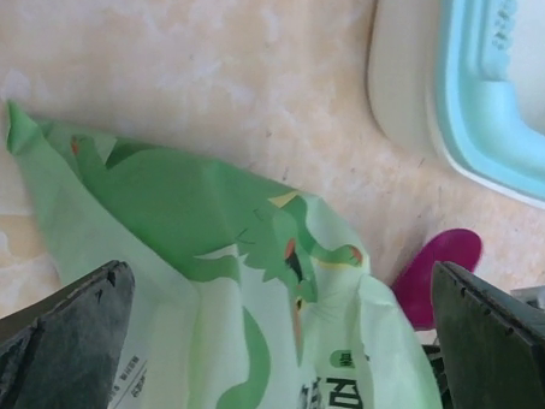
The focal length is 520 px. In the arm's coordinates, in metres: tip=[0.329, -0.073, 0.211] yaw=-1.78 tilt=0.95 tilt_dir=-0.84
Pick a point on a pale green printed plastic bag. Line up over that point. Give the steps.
Pale green printed plastic bag: at (284, 405)
Spot straight below the gripper: (119, 220)
Offset right in the image ≈ 0.043 m
Offset up in the image ≈ -0.078 m
Image right, in the arm's axes = (cos(yaw), sin(yaw)) = (cos(-1.78), sin(-1.78)) = (-0.208, -0.978)
Image up, in the arm's axes = (-sin(yaw), cos(yaw)) = (0.978, -0.208)
Move = offset right × image right + offset up × image up = 0.043 × (-0.208, -0.978) + (-0.078) × (0.978, -0.208) = (-0.085, -0.026) m
Goal = tip + move = (0.329, -0.073) + (-0.085, -0.026) = (0.244, -0.099) m
Length of the move = √((-0.085)² + (-0.026)²) = 0.089 m
Lined up already (within 0.02 m)? 0.089 ≥ 0.02, so no
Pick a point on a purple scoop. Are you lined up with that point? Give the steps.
Purple scoop: at (454, 247)
Spot straight below the gripper: (119, 220)
Offset right in the image ≈ 0.388 m
Offset up in the image ≈ -0.080 m
Image right, in the arm's axes = (cos(yaw), sin(yaw)) = (cos(-1.78), sin(-1.78)) = (-0.208, -0.978)
Image up, in the arm's axes = (-sin(yaw), cos(yaw)) = (0.978, -0.208)
Move = offset right × image right + offset up × image up = 0.388 × (-0.208, -0.978) + (-0.080) × (0.978, -0.208) = (-0.159, -0.363) m
Goal = tip + move = (0.329, -0.073) + (-0.159, -0.363) = (0.170, -0.436) m
Length of the move = √((-0.159)² + (-0.363)²) = 0.396 m
Lined up (within 0.02 m)? 0.396 ≥ 0.02, so no
